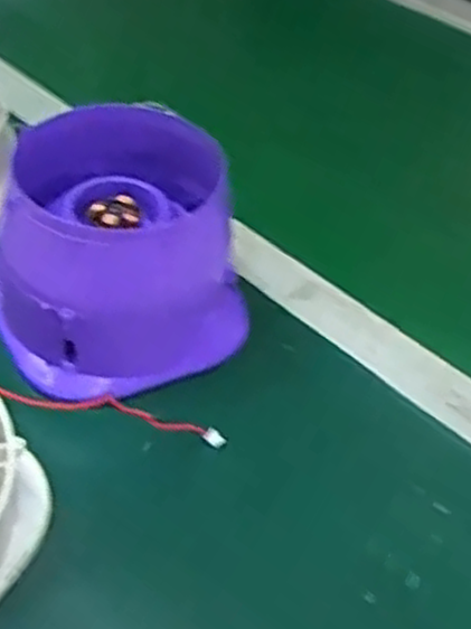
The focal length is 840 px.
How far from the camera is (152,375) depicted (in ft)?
1.484

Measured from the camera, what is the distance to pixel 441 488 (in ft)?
1.428

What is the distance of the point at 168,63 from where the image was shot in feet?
3.824

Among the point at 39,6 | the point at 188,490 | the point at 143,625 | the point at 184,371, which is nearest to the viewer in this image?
the point at 143,625

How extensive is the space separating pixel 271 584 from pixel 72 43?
0.954 metres

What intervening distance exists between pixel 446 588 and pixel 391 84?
2.677 feet

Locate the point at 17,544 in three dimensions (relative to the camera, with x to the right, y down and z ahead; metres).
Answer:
(-0.097, 0.101, 0.375)

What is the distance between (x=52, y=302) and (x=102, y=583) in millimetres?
133

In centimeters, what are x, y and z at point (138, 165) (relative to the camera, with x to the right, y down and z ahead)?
(-5.5, -8.4, 46.7)

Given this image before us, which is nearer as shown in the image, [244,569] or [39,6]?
[244,569]

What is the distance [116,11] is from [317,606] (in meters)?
0.968

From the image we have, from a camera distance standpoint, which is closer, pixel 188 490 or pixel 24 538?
pixel 24 538

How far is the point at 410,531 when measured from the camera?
416 millimetres

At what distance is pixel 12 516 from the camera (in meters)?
0.374

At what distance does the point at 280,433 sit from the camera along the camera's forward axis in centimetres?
44.2

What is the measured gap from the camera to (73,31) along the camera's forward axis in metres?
1.156

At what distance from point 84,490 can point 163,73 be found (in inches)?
34.49

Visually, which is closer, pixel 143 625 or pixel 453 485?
pixel 143 625

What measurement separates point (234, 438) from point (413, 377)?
113mm

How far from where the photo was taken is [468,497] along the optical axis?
435 millimetres

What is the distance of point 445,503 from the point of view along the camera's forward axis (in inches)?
16.98

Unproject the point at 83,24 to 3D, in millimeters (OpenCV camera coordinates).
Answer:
(-217, -416, 1156)

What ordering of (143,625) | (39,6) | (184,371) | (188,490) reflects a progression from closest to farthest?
(143,625) < (188,490) < (184,371) < (39,6)
